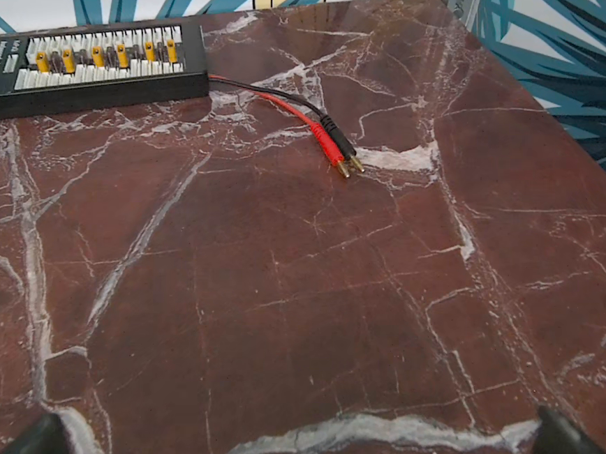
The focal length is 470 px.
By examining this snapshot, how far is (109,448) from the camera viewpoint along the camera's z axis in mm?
190

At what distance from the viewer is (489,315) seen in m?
0.233

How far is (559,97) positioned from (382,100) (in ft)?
0.567

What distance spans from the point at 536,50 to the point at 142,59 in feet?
1.095

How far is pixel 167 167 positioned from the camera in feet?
0.928

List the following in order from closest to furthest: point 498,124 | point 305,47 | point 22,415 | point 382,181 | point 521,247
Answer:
point 22,415, point 521,247, point 382,181, point 498,124, point 305,47

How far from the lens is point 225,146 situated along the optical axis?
0.296 metres

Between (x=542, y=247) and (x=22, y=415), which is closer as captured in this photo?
(x=22, y=415)

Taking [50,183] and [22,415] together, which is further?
[50,183]

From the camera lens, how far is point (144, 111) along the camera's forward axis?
31.2 cm

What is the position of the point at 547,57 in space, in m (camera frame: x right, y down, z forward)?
(0.211, -0.137, 0.394)

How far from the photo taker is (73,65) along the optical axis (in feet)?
1.026

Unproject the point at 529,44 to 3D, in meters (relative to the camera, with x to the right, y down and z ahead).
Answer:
(0.204, -0.154, 0.411)

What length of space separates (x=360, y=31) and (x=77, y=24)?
25.0 cm

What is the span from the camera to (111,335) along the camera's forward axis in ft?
0.712

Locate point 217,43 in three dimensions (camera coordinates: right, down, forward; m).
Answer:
(-0.069, -0.139, 0.366)

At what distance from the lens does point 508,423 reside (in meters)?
0.203

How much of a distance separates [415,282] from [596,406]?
0.087 meters

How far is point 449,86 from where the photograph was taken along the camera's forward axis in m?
0.346

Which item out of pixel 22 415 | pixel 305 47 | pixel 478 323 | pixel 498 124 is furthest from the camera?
pixel 305 47

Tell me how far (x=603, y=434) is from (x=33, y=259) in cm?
26.9

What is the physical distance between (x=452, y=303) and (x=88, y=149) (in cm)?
22.7

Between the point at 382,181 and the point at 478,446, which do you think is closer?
the point at 478,446
